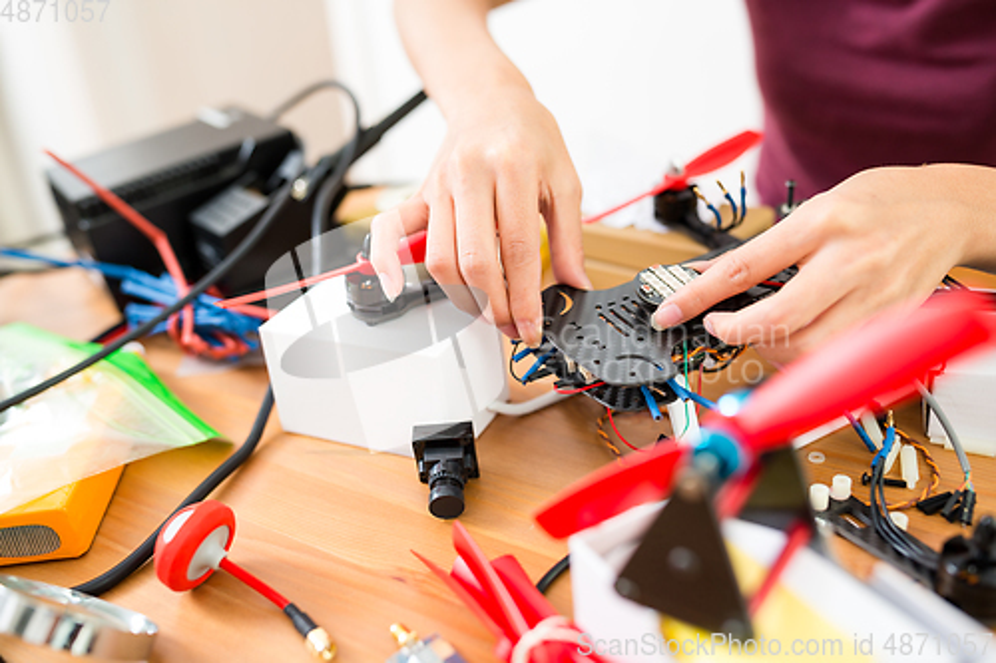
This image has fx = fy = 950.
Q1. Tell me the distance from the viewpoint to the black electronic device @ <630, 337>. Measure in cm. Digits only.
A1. 46.7

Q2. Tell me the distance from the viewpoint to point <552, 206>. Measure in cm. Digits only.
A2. 55.6

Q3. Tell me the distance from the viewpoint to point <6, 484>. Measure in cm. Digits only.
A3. 47.4

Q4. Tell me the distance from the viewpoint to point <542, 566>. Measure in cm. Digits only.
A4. 44.1

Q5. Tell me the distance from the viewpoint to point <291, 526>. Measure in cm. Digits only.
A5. 48.0

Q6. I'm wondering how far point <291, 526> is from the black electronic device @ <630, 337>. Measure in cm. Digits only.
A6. 19.4

